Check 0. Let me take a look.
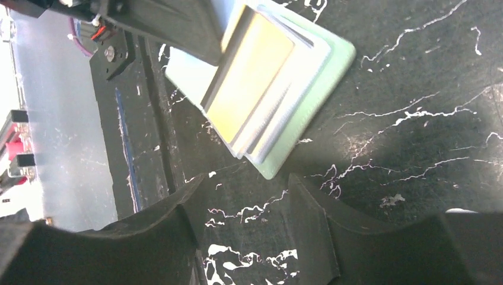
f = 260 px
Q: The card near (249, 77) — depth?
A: 17.9 centimetres
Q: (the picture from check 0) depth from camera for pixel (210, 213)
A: 23.3 centimetres
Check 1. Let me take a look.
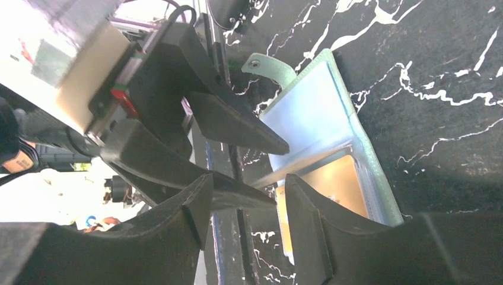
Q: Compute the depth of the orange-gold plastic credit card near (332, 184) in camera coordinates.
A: 17.5 centimetres
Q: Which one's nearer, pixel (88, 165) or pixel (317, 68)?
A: pixel (317, 68)
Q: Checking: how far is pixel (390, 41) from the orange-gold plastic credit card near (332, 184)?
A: 9.7 centimetres
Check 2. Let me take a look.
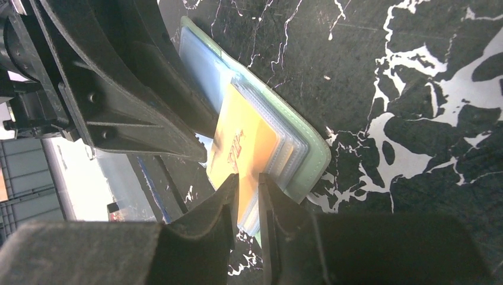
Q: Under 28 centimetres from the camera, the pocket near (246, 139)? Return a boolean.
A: true
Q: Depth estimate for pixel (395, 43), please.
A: 9.5 centimetres
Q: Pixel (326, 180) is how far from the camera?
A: 13.6 centimetres
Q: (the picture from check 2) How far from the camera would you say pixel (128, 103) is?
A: 16.1 centimetres
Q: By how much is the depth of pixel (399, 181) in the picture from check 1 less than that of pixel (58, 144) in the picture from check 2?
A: 67.5 centimetres
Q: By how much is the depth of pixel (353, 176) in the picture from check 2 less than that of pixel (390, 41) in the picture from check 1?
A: 3.3 centimetres
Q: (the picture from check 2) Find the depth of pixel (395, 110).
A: 10.0 centimetres
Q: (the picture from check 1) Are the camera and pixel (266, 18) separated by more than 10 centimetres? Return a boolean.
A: true
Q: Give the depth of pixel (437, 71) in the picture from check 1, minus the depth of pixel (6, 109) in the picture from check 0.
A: -58.5 centimetres
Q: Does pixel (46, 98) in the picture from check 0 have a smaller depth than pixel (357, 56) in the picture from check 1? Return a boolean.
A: false
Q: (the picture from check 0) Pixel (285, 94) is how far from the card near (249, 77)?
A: 3.2 centimetres
